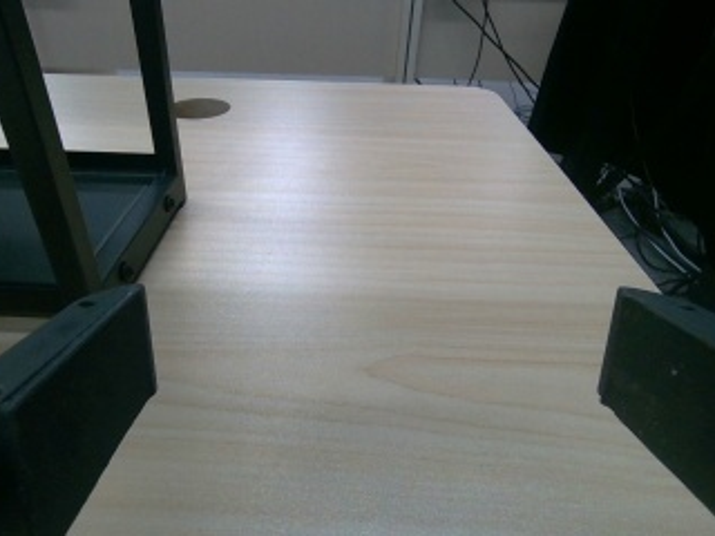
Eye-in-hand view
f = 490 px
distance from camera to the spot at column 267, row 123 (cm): 25
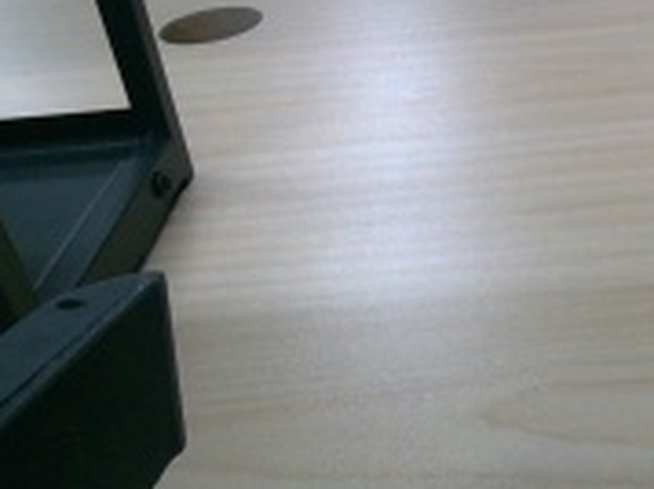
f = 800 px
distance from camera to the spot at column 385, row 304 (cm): 15
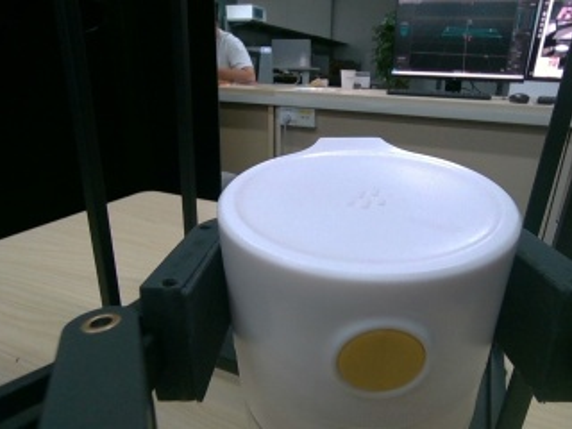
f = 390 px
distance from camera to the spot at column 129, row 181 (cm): 148
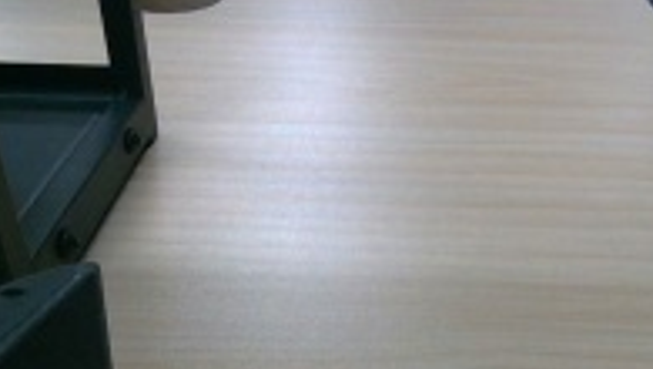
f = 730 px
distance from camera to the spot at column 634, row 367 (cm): 12
